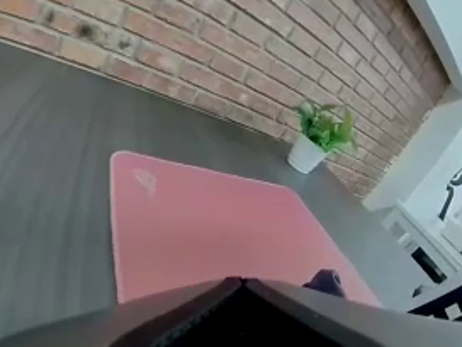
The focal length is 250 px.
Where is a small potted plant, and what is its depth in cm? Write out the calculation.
Location: (326, 125)
Edges: (297, 137), (351, 141)
Apparent size = √((351 − 297)² + (141 − 137)²) = 54 px
True size ≈ 15.7 cm
Depth = focal length × true size / apparent size = 250 × 15.7 / 54 = 72.7 cm
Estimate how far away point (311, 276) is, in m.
0.359
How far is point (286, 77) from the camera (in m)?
0.785
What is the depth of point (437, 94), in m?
1.165
